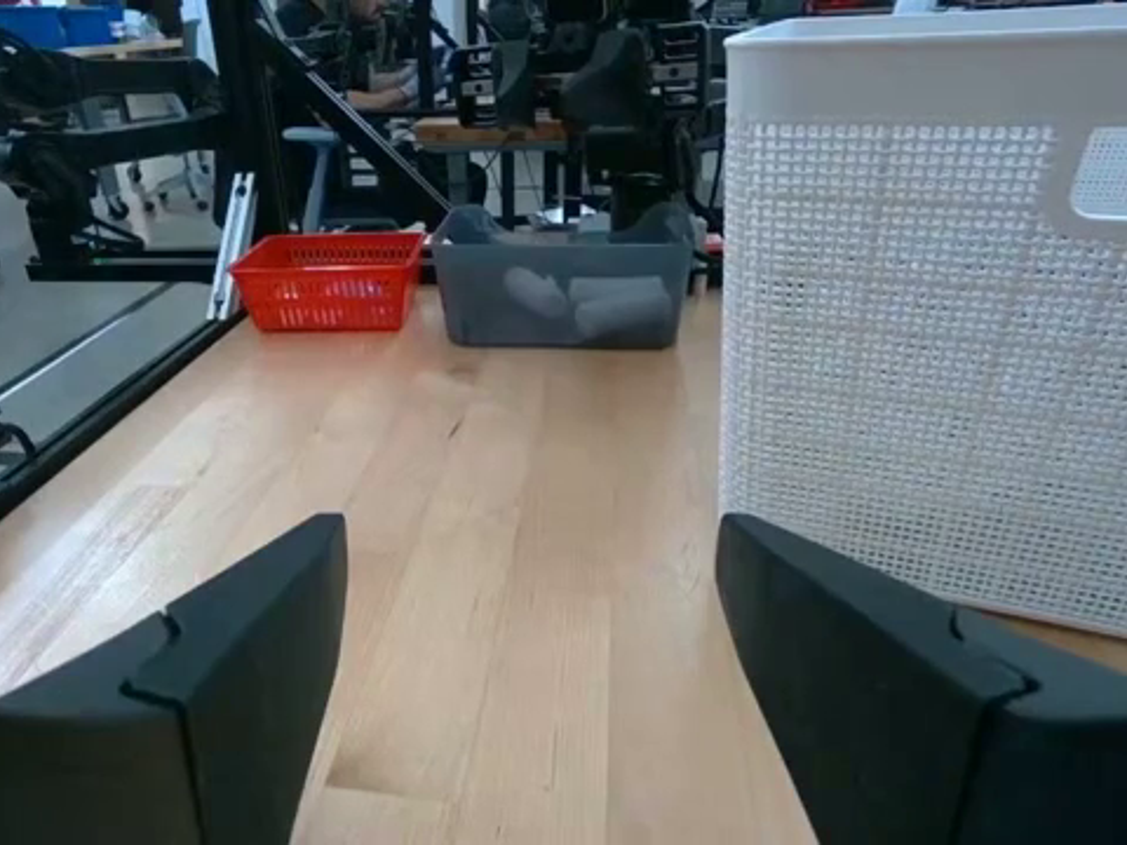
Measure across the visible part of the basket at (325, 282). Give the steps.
Real span ≈ 14.1 cm
Opposite edges: (238, 281), (416, 281)
Span in pixels = 416 - 238 = 178 px
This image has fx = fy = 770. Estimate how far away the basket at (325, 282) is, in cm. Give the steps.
Depth = focal length * real span / span in pixels = 770 * 14.1 / 178 = 61.0 cm
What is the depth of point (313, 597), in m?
0.088
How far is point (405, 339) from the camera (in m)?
0.599
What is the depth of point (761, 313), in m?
0.294
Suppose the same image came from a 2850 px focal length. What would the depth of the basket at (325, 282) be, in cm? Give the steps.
Depth = focal length * real span / span in pixels = 2850 * 14.1 / 178 = 225.8 cm
